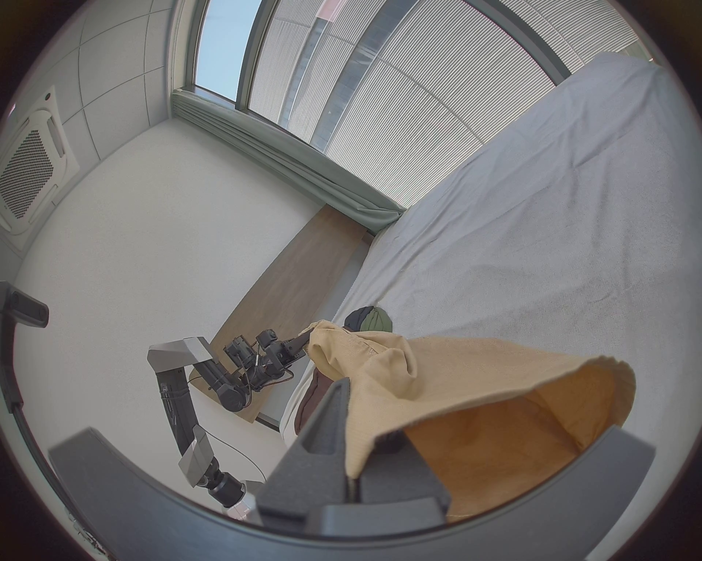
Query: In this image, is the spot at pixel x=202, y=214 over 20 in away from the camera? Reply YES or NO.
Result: YES
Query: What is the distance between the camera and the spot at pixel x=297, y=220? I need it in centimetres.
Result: ~134.6 cm
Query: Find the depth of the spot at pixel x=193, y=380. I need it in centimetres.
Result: ~69.2 cm
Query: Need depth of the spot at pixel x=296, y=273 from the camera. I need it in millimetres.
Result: ~1139 mm
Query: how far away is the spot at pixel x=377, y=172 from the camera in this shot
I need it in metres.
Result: ~1.189 m
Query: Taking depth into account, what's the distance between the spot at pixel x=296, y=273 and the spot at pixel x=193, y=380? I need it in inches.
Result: ~32.4 in
